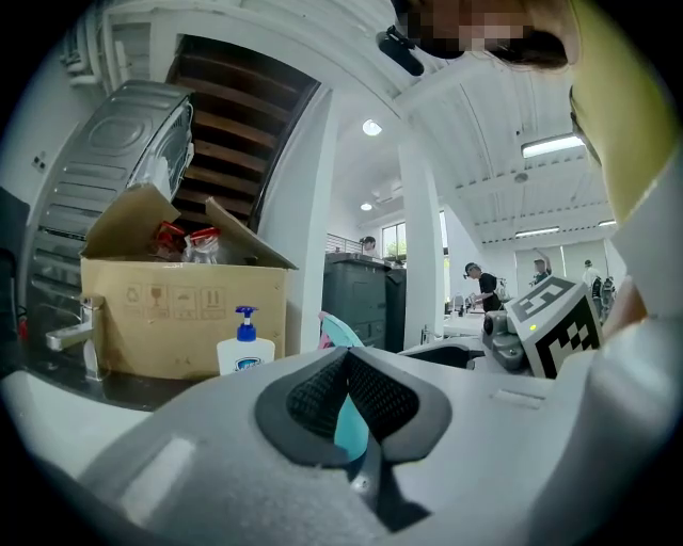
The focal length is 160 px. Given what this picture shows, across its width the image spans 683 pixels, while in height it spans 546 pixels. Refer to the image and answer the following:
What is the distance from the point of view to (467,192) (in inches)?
84.80

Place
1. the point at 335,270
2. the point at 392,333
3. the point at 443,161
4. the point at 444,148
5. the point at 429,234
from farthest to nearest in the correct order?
the point at 443,161 > the point at 444,148 > the point at 392,333 > the point at 429,234 > the point at 335,270

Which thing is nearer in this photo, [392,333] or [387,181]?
[392,333]

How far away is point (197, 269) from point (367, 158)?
5029mm

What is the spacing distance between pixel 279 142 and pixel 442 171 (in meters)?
2.145

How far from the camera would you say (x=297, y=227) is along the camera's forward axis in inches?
32.28

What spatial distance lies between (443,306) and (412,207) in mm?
830

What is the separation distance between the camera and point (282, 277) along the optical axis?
0.363 m

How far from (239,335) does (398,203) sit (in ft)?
21.559

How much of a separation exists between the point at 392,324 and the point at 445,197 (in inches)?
90.03

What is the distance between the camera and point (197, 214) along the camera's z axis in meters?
1.471

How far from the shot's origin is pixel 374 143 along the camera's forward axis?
11.328ft

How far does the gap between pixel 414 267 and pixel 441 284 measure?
9.29 inches

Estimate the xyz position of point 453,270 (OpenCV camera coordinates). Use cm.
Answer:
(403.3, -0.7, 527.1)

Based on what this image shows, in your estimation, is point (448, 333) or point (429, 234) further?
point (448, 333)

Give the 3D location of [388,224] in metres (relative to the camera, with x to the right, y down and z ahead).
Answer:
(1.985, -2.012, 6.727)

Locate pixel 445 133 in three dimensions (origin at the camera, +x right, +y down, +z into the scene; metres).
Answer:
(1.174, -1.577, 1.329)

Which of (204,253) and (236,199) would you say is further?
(236,199)

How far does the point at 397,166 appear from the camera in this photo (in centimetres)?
417.3

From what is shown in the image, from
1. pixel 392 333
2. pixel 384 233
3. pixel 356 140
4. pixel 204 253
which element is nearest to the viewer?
pixel 204 253

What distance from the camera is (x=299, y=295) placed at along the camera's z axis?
2.246ft

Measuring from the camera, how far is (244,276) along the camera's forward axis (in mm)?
311

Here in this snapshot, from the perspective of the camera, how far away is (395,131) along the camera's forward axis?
1.251 meters
